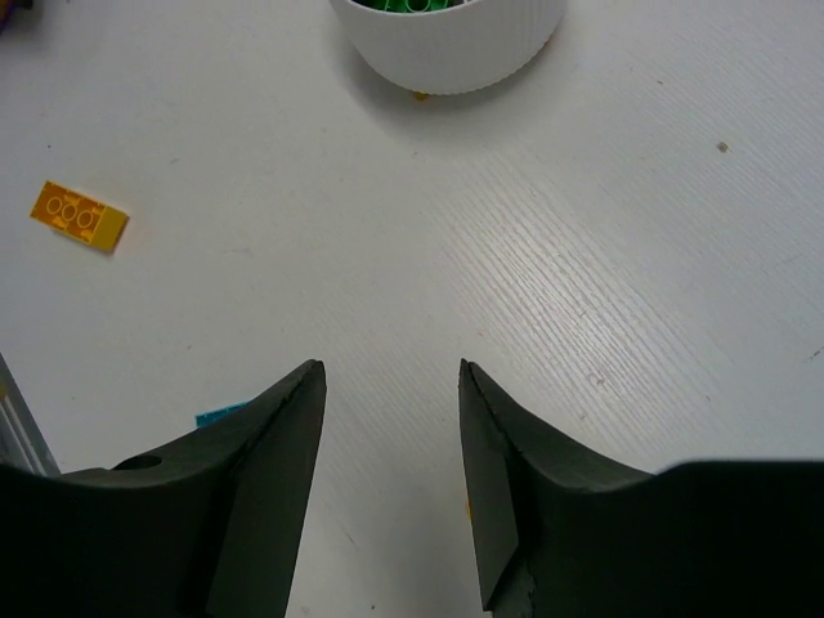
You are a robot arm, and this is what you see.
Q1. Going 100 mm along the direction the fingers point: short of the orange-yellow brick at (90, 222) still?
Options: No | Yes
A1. Yes

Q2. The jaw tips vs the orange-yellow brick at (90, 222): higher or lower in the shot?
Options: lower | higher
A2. lower

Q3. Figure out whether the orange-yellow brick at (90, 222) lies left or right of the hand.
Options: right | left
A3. left

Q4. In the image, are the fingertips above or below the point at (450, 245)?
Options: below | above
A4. below

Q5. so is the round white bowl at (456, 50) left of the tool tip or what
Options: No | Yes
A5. No

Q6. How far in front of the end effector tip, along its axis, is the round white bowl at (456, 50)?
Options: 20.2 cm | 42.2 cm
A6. 20.2 cm

